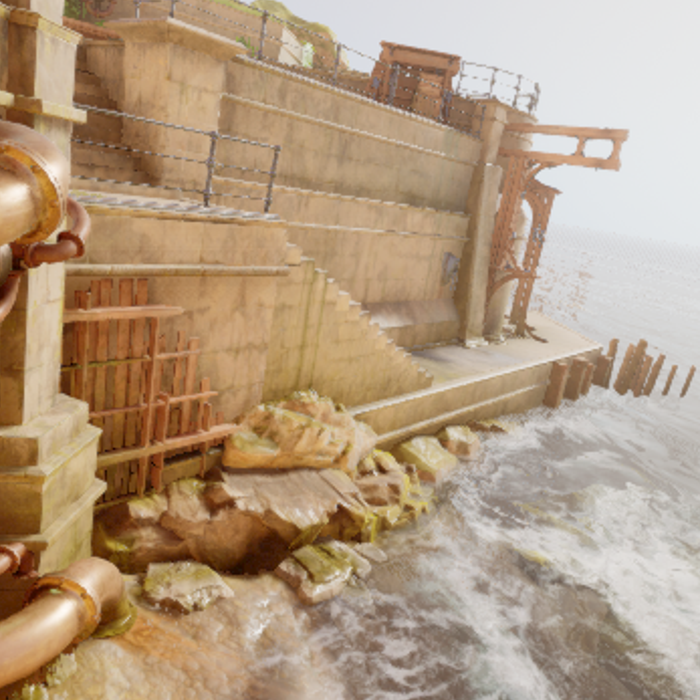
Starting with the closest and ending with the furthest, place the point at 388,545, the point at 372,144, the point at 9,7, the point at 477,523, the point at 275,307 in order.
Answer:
the point at 9,7 < the point at 275,307 < the point at 388,545 < the point at 477,523 < the point at 372,144

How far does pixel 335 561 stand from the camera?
31.1 feet

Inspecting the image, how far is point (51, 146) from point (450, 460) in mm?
11188

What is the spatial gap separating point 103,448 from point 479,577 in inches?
247

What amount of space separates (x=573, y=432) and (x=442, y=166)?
380 inches

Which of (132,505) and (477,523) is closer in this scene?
(132,505)

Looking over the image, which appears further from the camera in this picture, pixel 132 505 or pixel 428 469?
pixel 428 469

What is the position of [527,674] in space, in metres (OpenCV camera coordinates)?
(2.40, 4.41, 8.75)

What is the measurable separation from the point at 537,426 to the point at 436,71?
11.0 meters

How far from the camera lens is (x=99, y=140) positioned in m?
10.1

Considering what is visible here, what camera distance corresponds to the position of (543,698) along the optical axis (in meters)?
8.43

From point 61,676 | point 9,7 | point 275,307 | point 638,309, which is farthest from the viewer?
point 638,309

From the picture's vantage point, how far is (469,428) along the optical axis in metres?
15.9

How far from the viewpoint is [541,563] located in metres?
11.1

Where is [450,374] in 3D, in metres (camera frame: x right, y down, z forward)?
(2.49, 0.61, 16.05)

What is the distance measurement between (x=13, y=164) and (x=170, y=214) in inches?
138

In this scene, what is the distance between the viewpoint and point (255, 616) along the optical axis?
815 cm

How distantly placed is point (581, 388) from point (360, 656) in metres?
15.7

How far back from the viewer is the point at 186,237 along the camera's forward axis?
26.8ft

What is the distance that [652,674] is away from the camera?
29.9 feet

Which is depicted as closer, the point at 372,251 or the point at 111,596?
the point at 111,596

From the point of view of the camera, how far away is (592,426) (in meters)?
22.1

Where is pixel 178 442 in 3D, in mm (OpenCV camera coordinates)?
(-2333, 1264, 8703)
